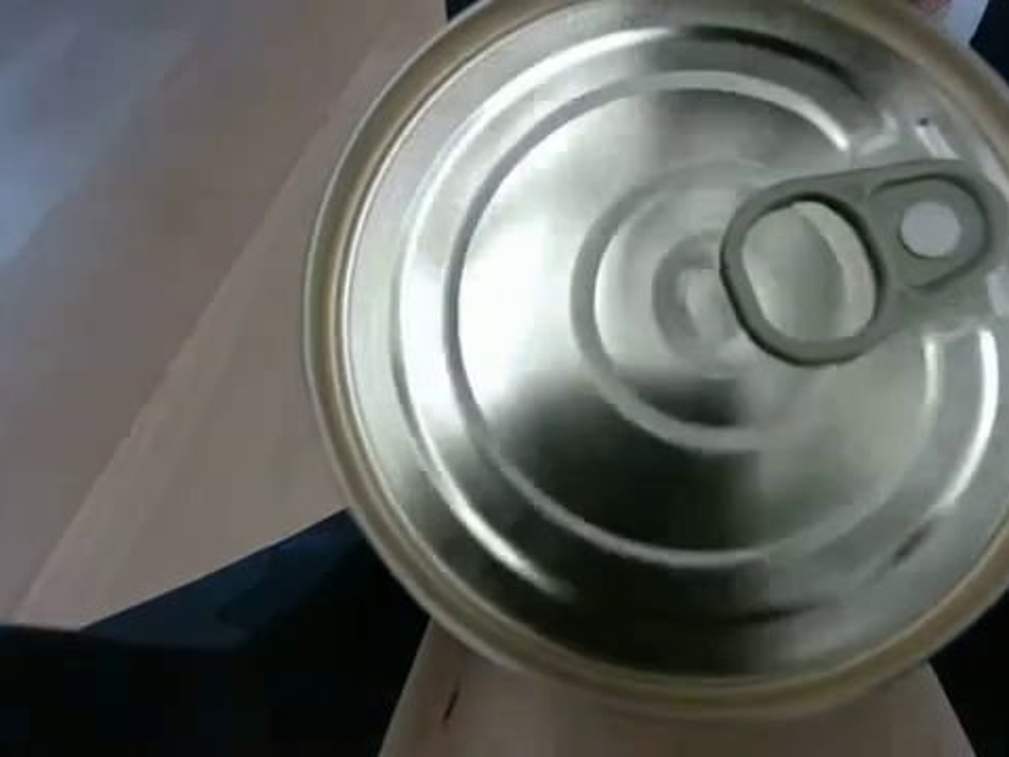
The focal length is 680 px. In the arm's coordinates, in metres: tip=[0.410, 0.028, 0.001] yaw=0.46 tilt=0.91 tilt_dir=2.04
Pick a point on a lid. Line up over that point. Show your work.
Lid: pixel (707, 337)
Spot straight below the gripper: (670, 503)
Gap right in the picture ≈ 0.001 m
Gap up in the picture ≈ 0.000 m
Picture right, in the arm's axes = (cos(yaw), sin(yaw)) = (cos(0.46), sin(0.46)) = (0.896, 0.444)
Picture up, in the arm's axes = (-sin(yaw), cos(yaw)) = (-0.444, 0.896)
Move = gap right · picture right + gap up · picture up = 0.001 · (0.896, 0.444) + 0.000 · (-0.444, 0.896) = (0.001, 0.000) m
Target = tip + move = (0.410, 0.028) + (0.001, 0.000) = (0.411, 0.028) m
Length of the move = √(0.001² + 0.000²) = 0.001 m
Lined up to begin with (within 0.02 m)? 0.001 < 0.02, so yes
